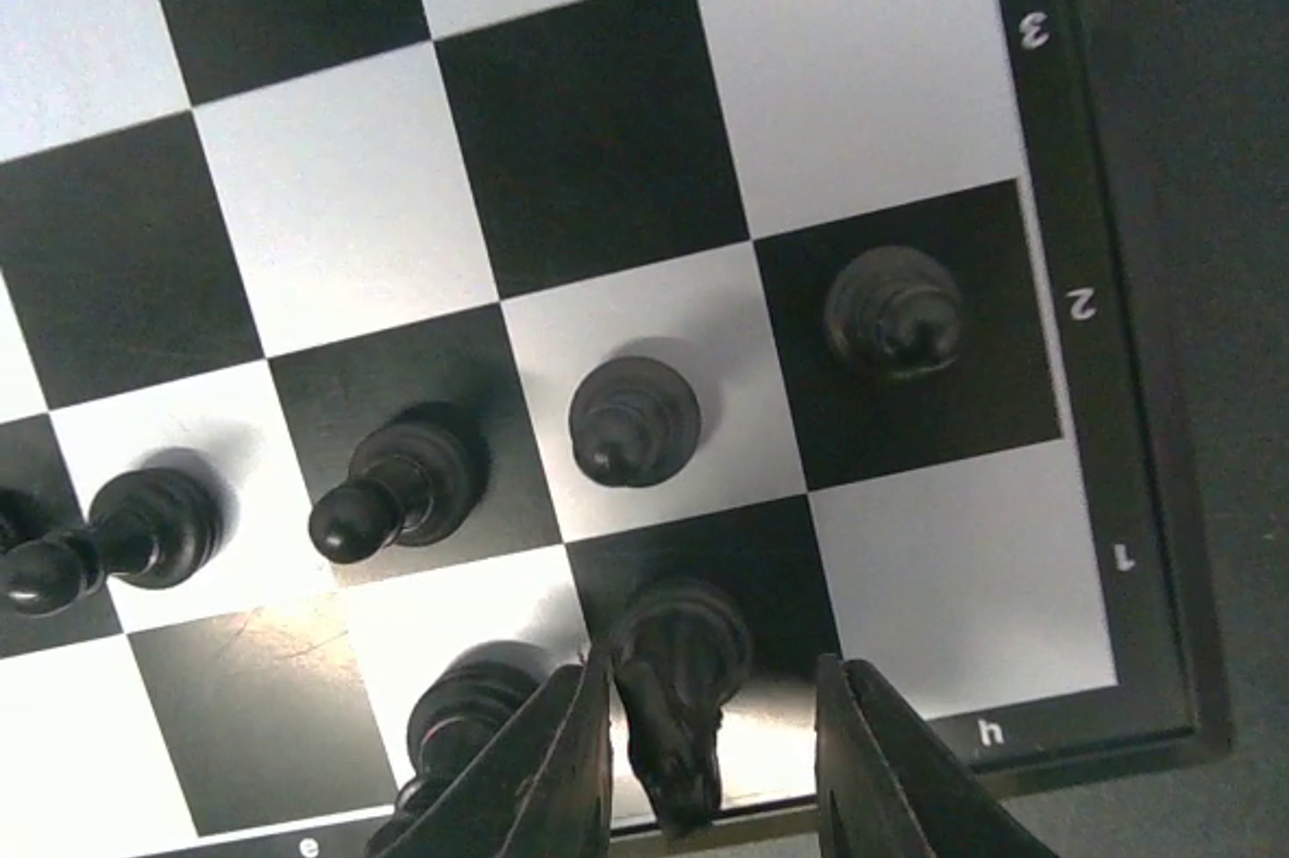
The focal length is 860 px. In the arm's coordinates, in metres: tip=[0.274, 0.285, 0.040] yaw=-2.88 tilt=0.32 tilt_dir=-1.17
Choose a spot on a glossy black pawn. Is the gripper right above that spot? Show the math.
Glossy black pawn: at (893, 310)
Spot straight below the gripper: (712, 706)
Gap right in the picture: about 0.018 m
Gap up in the picture: about 0.045 m
Picture right, in the arm's axes = (cos(yaw), sin(yaw)) = (cos(-2.88), sin(-2.88)) = (-0.966, -0.259)
Picture up, in the arm's axes = (-sin(yaw), cos(yaw)) = (0.259, -0.966)
Move = gap right * picture right + gap up * picture up = 0.018 * (-0.966, -0.259) + 0.045 * (0.259, -0.966) = (-0.006, -0.048) m
New position = tip + move = (0.274, 0.285) + (-0.006, -0.048) = (0.268, 0.237) m
Distance to move = sqrt((-0.006)^2 + (-0.048)^2) = 0.048 m
Lined up (within 0.02 m)? 0.048 >= 0.02, so no
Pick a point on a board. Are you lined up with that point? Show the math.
Board: at (364, 151)
Spot straight below the gripper: (712, 706)
Gap right in the picture: about -0.042 m
Gap up in the picture: about 0.064 m
Picture right, in the arm's axes = (cos(yaw), sin(yaw)) = (cos(-2.88), sin(-2.88)) = (-0.966, -0.259)
Picture up, in the arm's axes = (-sin(yaw), cos(yaw)) = (0.259, -0.966)
Move = gap right * picture right + gap up * picture up = -0.042 * (-0.966, -0.259) + 0.064 * (0.259, -0.966) = (0.057, -0.051) m
New position = tip + move = (0.274, 0.285) + (0.057, -0.051) = (0.331, 0.234) m
Distance to move = sqrt(0.057^2 + (-0.051)^2) = 0.076 m
Lined up (within 0.02 m)? 0.076 >= 0.02, so no
